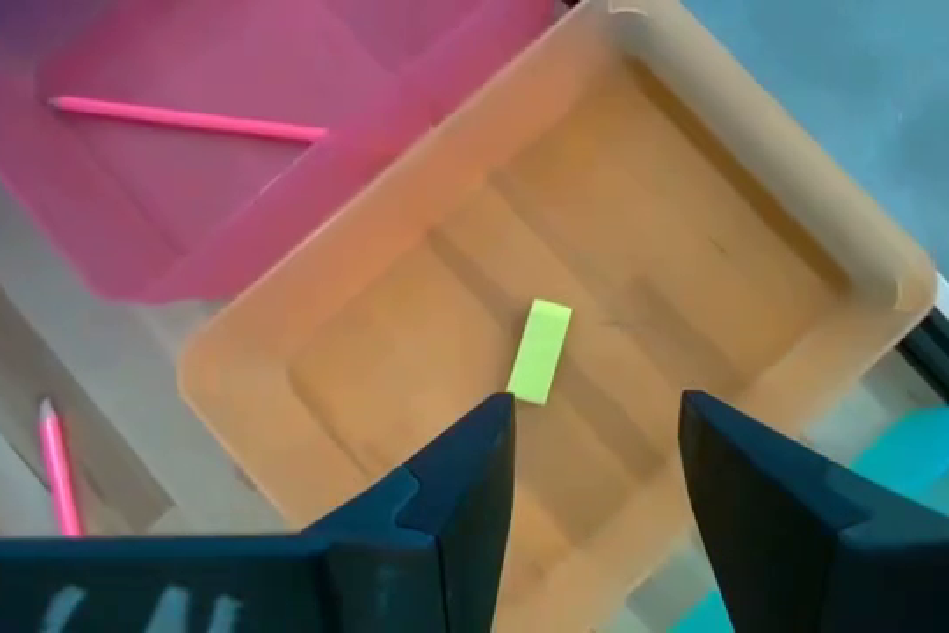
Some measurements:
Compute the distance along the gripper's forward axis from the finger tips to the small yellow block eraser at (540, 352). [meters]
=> Roughly 0.157 m.
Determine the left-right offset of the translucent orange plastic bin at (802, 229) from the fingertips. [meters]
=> Right: 0.115 m.
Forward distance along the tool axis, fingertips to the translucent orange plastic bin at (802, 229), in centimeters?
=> Roughly 18.5 cm.
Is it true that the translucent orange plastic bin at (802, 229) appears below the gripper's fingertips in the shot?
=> No.
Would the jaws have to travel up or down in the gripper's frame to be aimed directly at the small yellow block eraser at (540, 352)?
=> Down.
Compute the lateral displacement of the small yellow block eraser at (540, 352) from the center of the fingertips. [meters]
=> Left: 0.016 m.
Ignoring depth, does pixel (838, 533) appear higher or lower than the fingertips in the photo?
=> Lower.
